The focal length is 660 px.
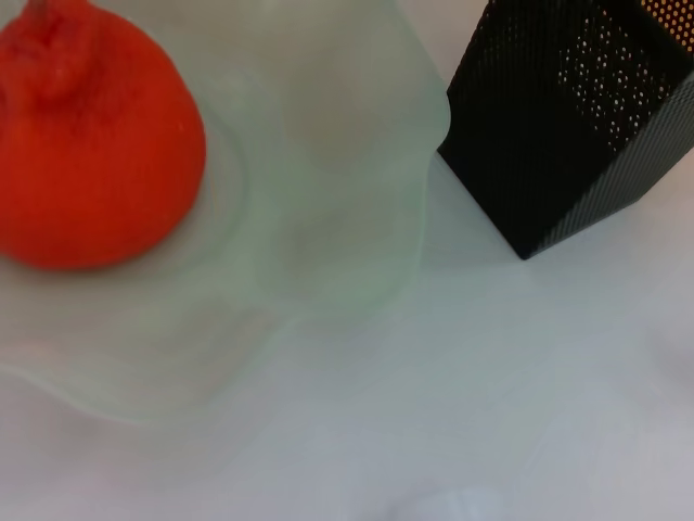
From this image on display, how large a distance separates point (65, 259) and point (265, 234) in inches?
2.79

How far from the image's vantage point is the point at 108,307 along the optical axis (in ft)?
0.751

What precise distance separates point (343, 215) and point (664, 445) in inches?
5.70

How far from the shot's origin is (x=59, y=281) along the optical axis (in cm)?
23.1

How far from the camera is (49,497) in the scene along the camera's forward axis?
0.201 m

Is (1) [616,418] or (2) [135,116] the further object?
(1) [616,418]

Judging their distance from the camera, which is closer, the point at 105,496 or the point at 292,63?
the point at 105,496

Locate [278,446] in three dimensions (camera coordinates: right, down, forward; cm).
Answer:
(-2.0, 6.1, 21.9)

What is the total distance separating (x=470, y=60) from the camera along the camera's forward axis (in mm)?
248

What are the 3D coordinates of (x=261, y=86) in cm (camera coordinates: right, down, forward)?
(-3.3, -7.5, 28.0)

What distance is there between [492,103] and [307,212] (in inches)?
3.16

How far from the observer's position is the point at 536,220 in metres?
0.253

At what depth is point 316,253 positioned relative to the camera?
0.241 metres

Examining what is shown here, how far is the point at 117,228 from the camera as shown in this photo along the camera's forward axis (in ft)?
0.703

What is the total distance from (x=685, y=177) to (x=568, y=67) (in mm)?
136

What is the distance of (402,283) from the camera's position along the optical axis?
0.742 ft

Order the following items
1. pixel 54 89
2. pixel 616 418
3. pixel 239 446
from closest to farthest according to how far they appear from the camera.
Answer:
pixel 54 89
pixel 239 446
pixel 616 418

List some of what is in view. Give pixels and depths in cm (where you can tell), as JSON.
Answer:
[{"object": "black mesh pen holder", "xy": [576, 119]}, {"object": "pale-green fruit plate", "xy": [324, 162], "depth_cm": 26.1}, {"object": "orange", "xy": [87, 142], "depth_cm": 20.1}]
